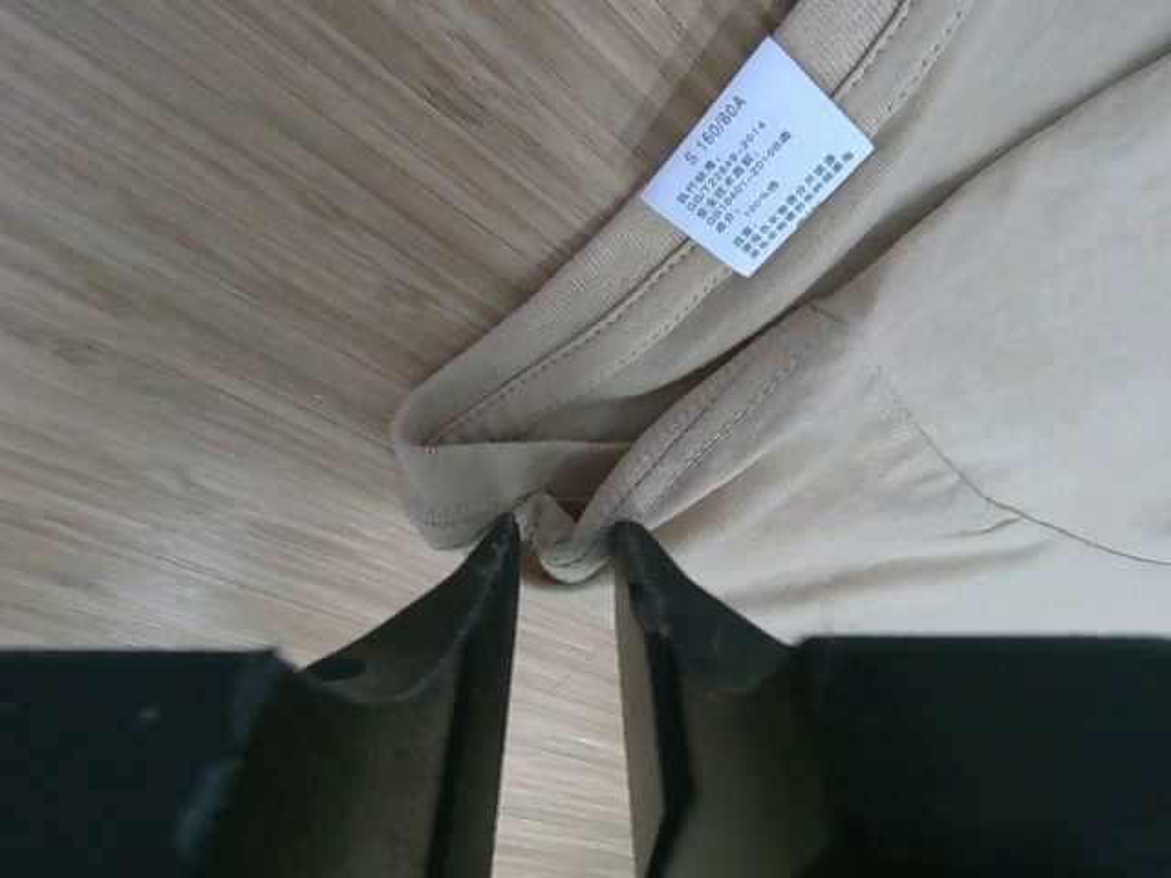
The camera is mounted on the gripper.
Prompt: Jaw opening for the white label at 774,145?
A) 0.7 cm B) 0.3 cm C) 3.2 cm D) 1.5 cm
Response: C

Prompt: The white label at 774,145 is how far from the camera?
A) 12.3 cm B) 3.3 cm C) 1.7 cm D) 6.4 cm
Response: A

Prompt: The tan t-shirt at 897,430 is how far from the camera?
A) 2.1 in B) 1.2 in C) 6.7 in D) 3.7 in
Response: C

